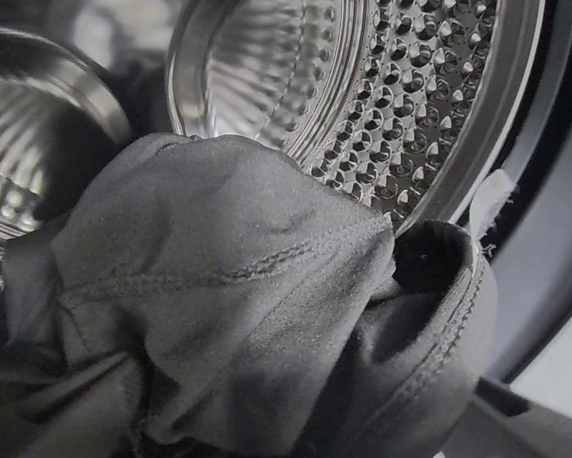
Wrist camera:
Input: between point <178, 37> and point <294, 115> which is further from camera
Output: Point <294, 115>
Input: between point <303, 98> and point <30, 33> which is further from camera
Output: Point <303, 98>
Input: between point <136, 30> and point <324, 97> which is further from camera
Output: Point <324, 97>
